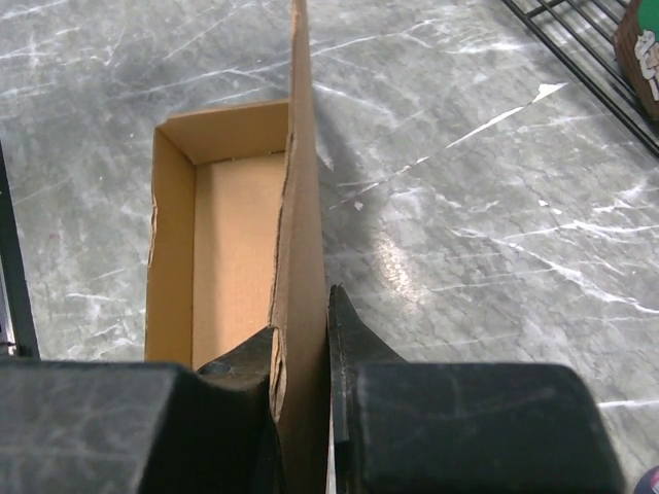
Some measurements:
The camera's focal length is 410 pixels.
distance from camera to the box at pixel x=237, y=270 ... 27.6 cm
lateral gap to the box at pixel x=237, y=270 ... Left 6.3 cm
